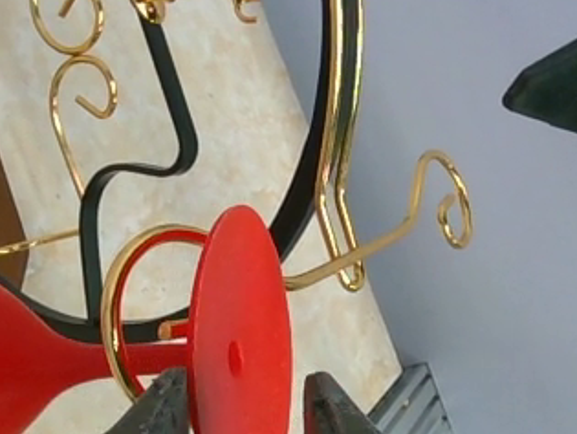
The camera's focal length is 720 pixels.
The spot at pixel (149, 226) has a depth from the camera of 55.1 centimetres.
Comparing the spot at pixel (381, 33) with the spot at pixel (2, 86), the nearer to the camera is the spot at pixel (2, 86).
Looking at the spot at pixel (343, 46) and the spot at pixel (425, 204), the camera sits closer to the spot at pixel (343, 46).
The spot at pixel (446, 403) lies at roughly 88.5 centimetres from the camera.
